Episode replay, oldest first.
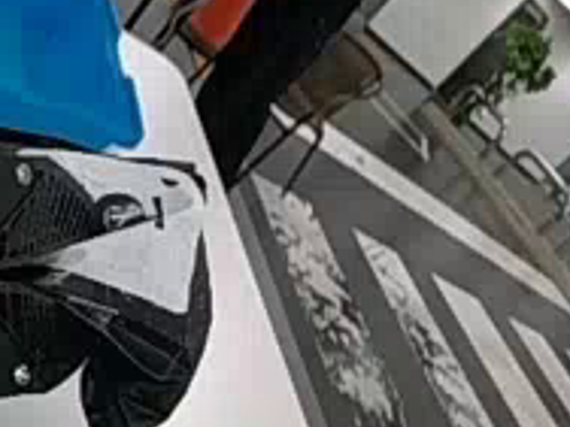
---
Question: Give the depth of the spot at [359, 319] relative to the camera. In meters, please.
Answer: 2.70

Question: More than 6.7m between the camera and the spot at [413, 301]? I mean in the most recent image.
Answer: no

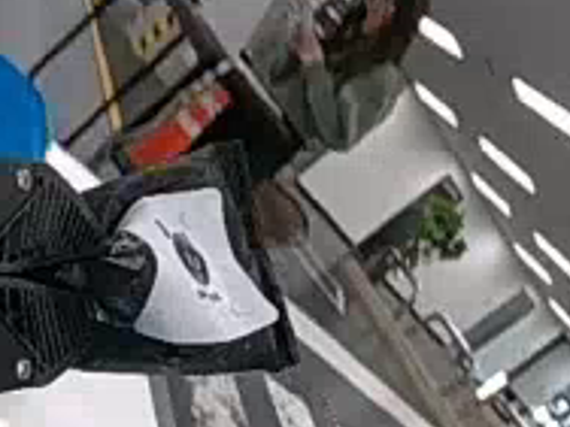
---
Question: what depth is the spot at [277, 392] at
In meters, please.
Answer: 3.34

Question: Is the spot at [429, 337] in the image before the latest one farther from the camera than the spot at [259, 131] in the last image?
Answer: yes

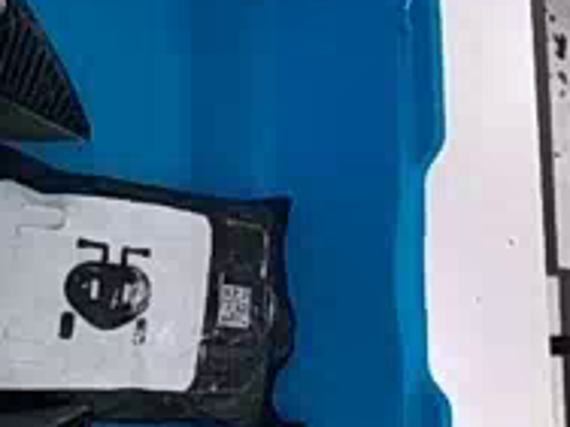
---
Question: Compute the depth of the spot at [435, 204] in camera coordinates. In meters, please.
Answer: 0.34

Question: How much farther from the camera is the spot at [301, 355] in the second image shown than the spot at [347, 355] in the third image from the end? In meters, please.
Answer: 1.89

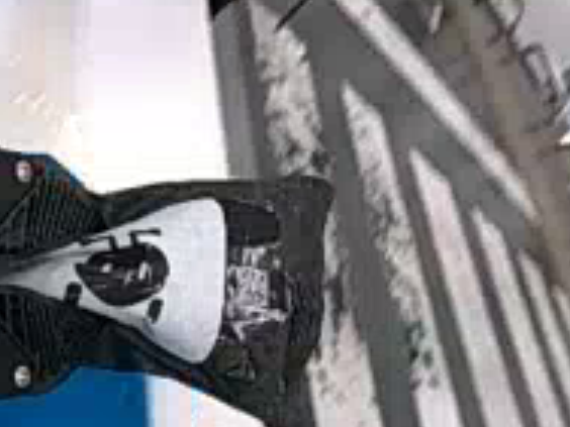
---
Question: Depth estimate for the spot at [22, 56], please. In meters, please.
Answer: 0.45

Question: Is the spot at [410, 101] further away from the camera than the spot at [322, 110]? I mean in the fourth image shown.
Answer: yes

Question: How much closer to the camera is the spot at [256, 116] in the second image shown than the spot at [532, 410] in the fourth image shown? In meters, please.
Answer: 1.57

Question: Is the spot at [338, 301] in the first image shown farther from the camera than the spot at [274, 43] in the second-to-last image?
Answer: yes

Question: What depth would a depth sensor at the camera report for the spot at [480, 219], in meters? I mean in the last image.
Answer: 4.58

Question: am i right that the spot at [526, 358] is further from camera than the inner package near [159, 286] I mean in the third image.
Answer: yes

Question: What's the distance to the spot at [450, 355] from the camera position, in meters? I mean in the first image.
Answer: 3.13

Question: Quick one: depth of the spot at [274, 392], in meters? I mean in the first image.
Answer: 0.55

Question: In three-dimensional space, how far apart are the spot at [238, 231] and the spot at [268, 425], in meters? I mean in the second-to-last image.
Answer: 0.08

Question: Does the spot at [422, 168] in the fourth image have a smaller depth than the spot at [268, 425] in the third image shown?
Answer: no

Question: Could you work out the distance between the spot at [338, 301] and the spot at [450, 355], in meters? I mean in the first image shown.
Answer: 0.81

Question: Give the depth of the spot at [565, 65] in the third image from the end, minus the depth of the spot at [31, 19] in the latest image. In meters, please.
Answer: 4.35

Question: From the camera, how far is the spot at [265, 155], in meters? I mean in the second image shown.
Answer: 2.12

